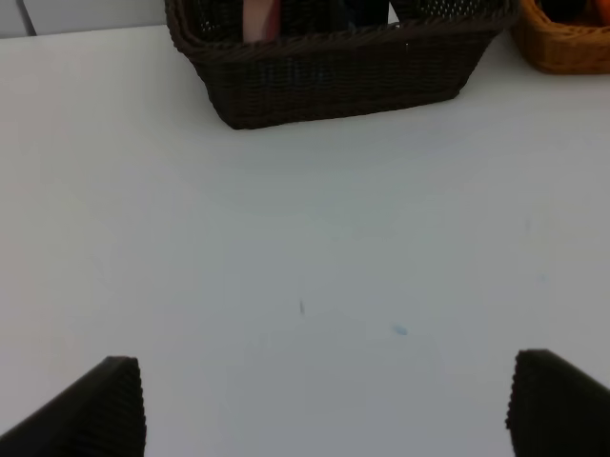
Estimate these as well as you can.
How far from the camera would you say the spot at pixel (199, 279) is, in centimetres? I'd estimate 42.7 centimetres.
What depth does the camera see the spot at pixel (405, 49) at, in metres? The spot at pixel (405, 49) sits about 0.476 metres away.
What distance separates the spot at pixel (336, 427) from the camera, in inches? I'd estimate 14.1 inches.
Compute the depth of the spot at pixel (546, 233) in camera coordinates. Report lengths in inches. Around 18.2 inches.
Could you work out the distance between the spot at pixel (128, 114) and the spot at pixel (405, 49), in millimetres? They're about 260 millimetres apart.
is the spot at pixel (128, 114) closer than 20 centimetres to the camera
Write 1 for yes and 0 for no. 0
